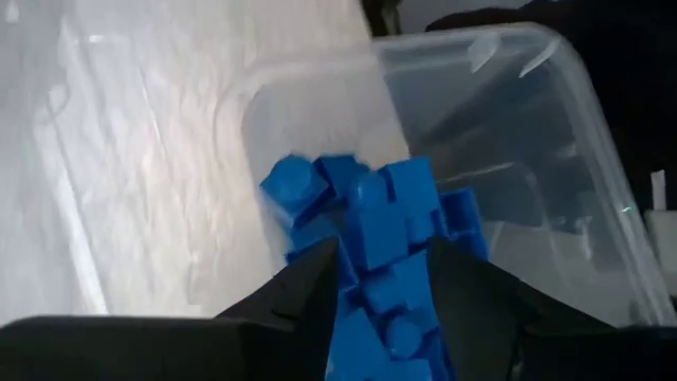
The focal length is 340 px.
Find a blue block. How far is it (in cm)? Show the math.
Pixel: (294, 186)
Edge pixels: (271, 206), (317, 171)
Size in pixels = √((317 − 271)² + (206 − 171)²) = 58 px
Real size ≈ 3.6 cm
Depth = focal length × real size ÷ size in pixels = 340 × 3.6 ÷ 58 = 21.1 cm
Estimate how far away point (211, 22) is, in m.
0.28
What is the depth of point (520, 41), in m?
0.17
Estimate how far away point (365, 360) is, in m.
0.21
